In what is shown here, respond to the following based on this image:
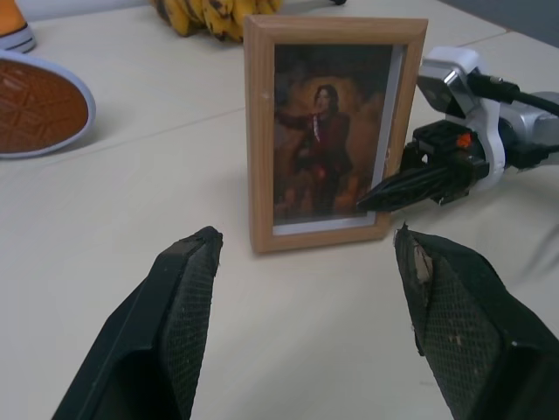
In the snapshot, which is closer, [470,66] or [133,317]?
[133,317]

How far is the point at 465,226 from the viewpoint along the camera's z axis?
284 mm

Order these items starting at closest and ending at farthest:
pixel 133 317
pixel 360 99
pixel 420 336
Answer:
pixel 133 317
pixel 420 336
pixel 360 99

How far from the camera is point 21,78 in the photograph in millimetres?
292

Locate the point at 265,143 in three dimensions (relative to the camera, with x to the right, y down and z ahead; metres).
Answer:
(-0.009, -0.042, 0.215)

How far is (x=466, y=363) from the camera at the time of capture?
0.066m

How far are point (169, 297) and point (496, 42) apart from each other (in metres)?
0.707

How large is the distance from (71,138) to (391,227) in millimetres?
311

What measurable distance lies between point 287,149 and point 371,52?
75 mm

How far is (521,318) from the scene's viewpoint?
6.0 centimetres

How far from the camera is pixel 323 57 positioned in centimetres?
19.7

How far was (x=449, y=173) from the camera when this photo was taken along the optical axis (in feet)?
0.812

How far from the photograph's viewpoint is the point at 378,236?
266 mm

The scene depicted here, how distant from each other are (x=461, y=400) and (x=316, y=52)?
18.0 centimetres

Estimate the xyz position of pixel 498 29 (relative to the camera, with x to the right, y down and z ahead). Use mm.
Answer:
(398, -332, 616)

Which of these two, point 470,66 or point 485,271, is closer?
point 485,271

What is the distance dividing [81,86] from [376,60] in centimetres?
26.5

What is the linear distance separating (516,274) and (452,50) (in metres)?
0.170

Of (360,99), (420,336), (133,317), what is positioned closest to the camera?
(133,317)

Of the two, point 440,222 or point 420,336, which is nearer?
point 420,336

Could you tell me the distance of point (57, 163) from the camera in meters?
0.330

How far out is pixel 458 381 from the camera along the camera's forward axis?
2.72 inches

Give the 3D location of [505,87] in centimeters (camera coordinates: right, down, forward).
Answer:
(14.3, -7.9, 21.4)
